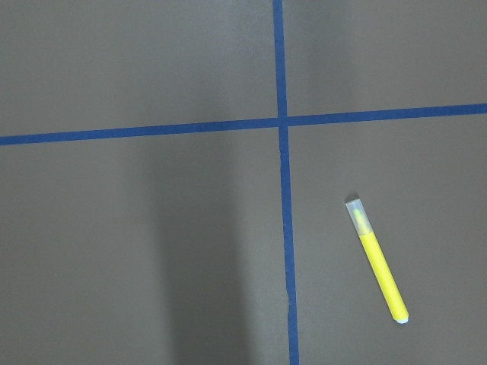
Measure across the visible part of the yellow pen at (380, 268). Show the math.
Real span ≈ 13.5 cm
Edge pixels: (352, 201), (403, 322)
Span in the image = √((403 − 352)² + (322 − 201)²) = 131 px
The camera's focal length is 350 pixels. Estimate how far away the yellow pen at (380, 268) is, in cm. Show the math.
Depth = focal length × real span ÷ span in the image = 350 × 13.5 ÷ 131 = 36.1 cm
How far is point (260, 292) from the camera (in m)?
0.381
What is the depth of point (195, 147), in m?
0.383
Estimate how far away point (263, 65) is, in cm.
37.4
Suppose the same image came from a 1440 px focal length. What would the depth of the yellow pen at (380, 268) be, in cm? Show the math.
Depth = focal length × real span ÷ span in the image = 1440 × 13.5 ÷ 131 = 148.4 cm
